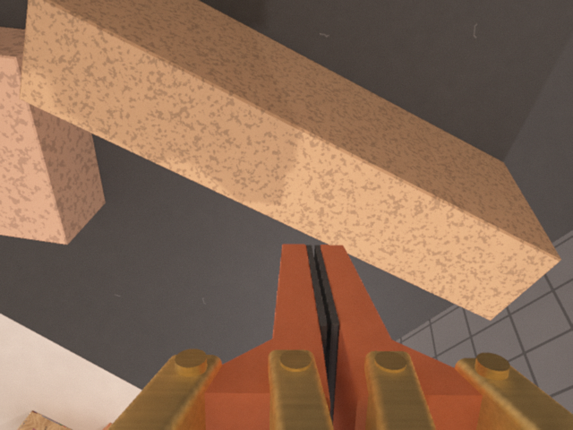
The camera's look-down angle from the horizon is 55°.
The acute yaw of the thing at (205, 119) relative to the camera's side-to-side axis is 25°.
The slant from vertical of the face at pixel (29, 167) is 90°.
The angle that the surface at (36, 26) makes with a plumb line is 90°.
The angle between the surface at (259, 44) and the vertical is 0°.
